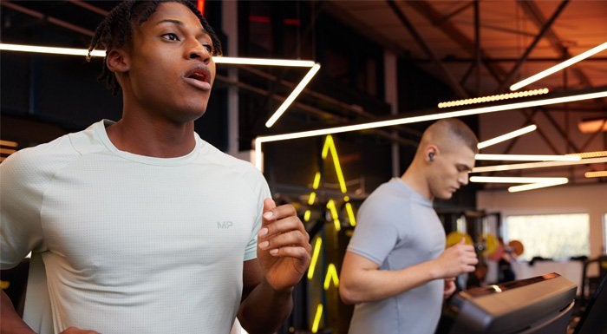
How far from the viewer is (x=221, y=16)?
8.18 meters

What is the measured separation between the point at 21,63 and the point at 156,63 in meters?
4.74

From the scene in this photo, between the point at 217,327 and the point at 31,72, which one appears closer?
the point at 217,327

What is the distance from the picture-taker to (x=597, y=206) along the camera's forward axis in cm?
1683

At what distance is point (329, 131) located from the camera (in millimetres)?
4660

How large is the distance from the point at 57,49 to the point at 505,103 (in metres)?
2.23

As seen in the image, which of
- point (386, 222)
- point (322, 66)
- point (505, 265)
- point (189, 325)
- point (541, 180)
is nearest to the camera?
point (189, 325)

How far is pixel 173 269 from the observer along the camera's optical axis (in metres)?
1.28

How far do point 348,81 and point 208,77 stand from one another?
9.96 meters

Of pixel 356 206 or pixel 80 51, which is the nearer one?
pixel 80 51

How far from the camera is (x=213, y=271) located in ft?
4.35

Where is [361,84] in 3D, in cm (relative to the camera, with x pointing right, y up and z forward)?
(92, 132, 1176)

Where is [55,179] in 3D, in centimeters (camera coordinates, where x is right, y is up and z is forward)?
(-43, -2, 129)

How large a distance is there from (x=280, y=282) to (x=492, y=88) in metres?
14.8

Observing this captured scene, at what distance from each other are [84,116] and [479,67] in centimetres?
399

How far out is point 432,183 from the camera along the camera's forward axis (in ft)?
8.55

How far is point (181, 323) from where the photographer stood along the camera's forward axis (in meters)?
1.28

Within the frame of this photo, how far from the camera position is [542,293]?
895 mm

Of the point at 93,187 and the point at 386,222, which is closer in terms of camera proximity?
the point at 93,187

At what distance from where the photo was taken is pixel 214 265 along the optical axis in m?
1.33

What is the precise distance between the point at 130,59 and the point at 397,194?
1.29m

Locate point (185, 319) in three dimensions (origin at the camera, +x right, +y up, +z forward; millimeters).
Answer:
(-206, -266, 1282)

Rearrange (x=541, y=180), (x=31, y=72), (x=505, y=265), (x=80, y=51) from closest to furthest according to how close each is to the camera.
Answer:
(x=80, y=51) < (x=31, y=72) < (x=541, y=180) < (x=505, y=265)
